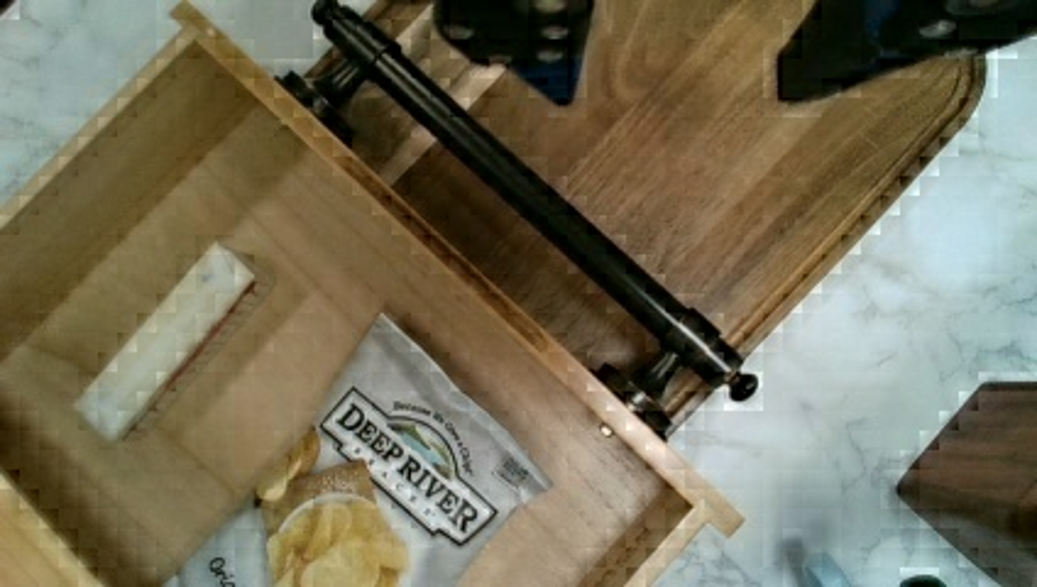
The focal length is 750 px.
1. One statement says the drawer at 306,282 is right of the image centre; another says it is left. Which should be rejected, the second or the first?
The first.
2. If the camera swivels sideways, in which direction, left or right, is the drawer at 306,282 lost before it is ever centred?
Right.
